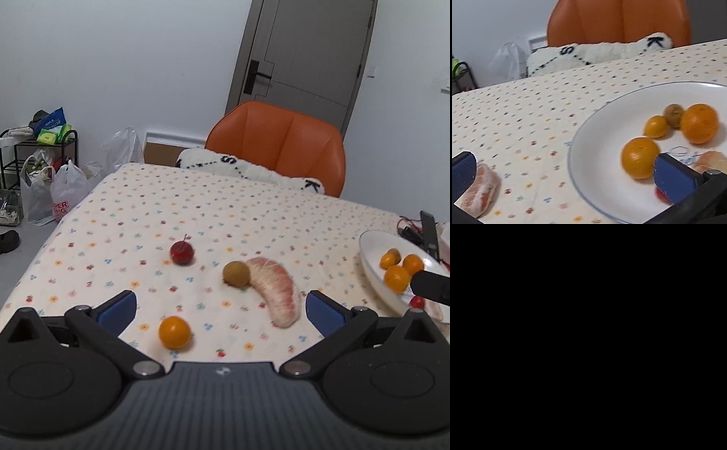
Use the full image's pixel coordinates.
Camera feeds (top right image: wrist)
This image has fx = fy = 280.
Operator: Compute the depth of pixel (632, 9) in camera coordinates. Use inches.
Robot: 31.3 inches
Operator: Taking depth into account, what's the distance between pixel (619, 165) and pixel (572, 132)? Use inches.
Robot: 4.1 inches
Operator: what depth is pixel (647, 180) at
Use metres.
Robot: 0.259 metres
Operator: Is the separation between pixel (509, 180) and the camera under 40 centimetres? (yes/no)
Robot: yes
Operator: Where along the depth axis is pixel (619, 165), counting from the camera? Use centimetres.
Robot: 28.5 centimetres
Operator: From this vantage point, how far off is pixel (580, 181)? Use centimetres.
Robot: 23.9 centimetres
